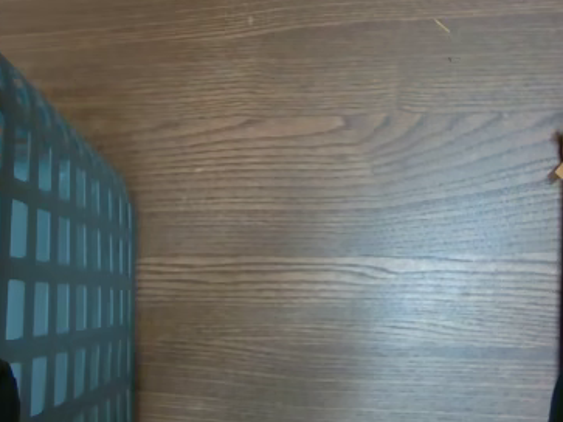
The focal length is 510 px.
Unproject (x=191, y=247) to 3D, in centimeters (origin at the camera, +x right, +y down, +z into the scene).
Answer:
(-7.9, 3.2, 44.0)

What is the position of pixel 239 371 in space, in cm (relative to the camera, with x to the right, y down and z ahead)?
(-3.5, 13.3, 41.7)

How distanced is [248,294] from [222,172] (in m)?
0.109

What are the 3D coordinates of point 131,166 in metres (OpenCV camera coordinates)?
(-0.138, -0.040, 0.459)

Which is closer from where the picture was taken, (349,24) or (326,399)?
(326,399)

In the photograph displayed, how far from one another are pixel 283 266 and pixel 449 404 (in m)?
0.170

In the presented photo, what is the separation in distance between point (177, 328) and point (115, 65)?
0.253m

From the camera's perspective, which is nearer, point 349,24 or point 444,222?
point 444,222

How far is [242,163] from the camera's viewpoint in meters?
0.447

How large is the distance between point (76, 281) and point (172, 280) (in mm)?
148

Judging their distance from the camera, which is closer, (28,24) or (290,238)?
(290,238)

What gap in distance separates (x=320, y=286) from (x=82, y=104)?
0.280 metres

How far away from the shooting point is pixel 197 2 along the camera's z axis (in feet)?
1.578

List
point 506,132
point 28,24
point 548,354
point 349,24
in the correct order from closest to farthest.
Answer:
1. point 548,354
2. point 506,132
3. point 349,24
4. point 28,24

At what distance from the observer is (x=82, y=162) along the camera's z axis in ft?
1.041

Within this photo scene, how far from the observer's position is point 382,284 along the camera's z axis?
41.5 centimetres

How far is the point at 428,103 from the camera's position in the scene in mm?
438

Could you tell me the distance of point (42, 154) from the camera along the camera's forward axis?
25.8cm

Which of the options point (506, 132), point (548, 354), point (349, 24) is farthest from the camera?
point (349, 24)

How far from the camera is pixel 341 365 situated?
408 mm

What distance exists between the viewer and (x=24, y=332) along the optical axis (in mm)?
228

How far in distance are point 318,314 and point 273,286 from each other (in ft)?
0.144

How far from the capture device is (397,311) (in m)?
0.410
